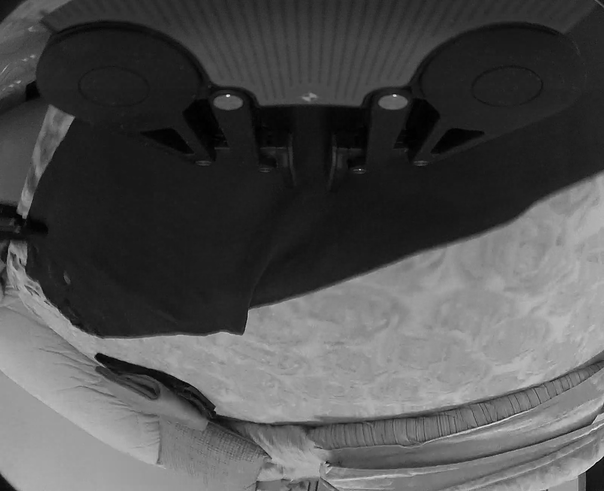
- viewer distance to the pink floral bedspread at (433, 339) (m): 0.291
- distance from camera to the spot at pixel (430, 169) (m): 0.125
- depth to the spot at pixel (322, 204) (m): 0.149
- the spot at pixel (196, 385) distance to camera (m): 0.542
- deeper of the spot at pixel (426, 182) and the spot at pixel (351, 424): spot at pixel (351, 424)
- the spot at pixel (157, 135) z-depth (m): 0.073
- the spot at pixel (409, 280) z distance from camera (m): 0.226
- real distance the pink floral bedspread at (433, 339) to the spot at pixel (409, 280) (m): 0.117
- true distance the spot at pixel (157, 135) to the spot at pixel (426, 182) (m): 0.123
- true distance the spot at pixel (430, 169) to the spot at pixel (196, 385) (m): 0.626
